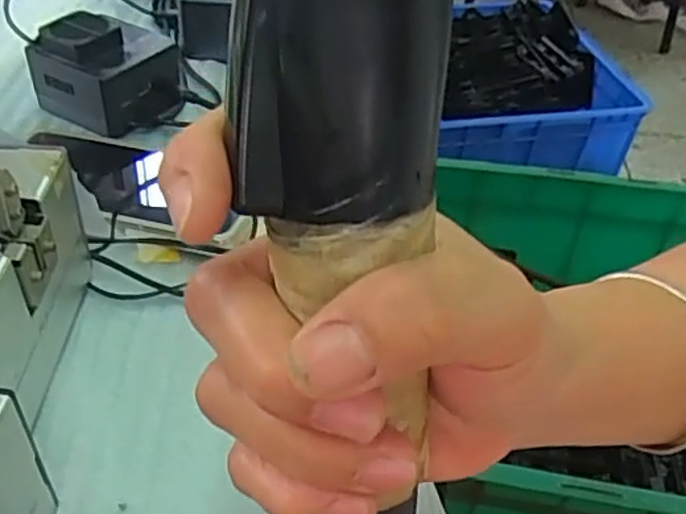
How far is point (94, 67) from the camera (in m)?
0.475
